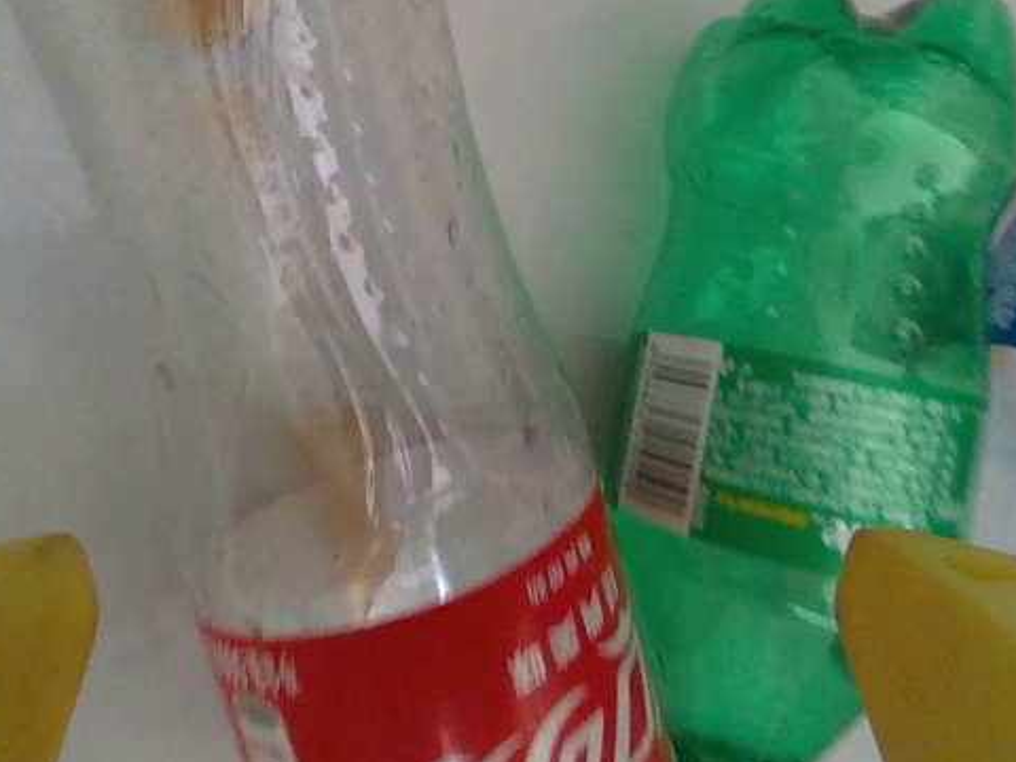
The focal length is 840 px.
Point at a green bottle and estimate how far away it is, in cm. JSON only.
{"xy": [830, 437], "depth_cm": 12.3}
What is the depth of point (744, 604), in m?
0.126
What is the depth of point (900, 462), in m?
0.123
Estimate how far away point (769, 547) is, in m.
0.125
